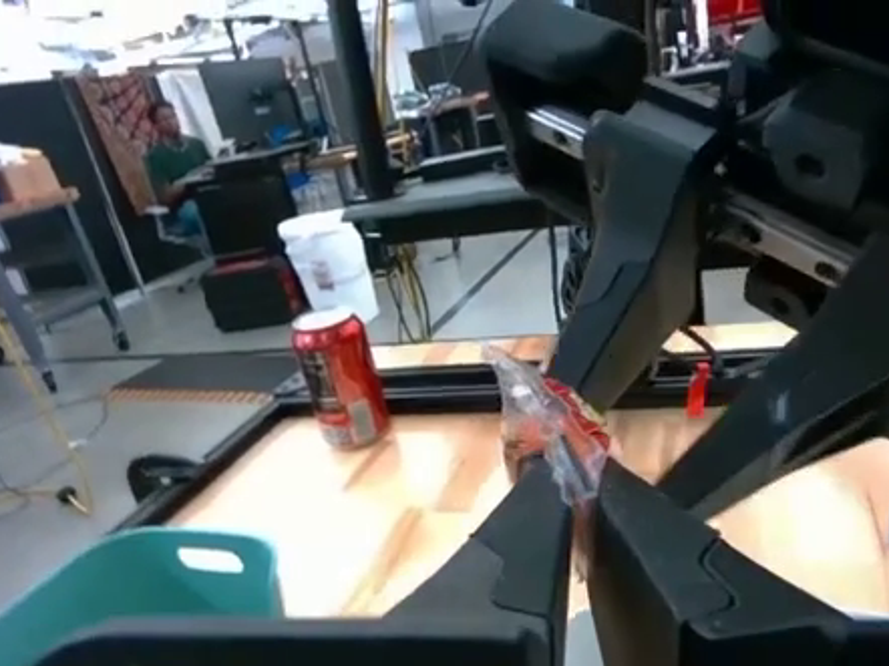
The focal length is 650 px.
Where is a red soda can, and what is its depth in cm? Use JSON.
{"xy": [330, 335], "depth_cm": 56.8}
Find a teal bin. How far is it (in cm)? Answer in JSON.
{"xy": [155, 572], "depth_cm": 39.4}
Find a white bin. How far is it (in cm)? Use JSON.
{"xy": [320, 240], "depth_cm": 366.7}
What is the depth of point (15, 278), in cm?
400.1
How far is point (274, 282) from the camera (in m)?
3.97
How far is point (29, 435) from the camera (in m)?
3.16
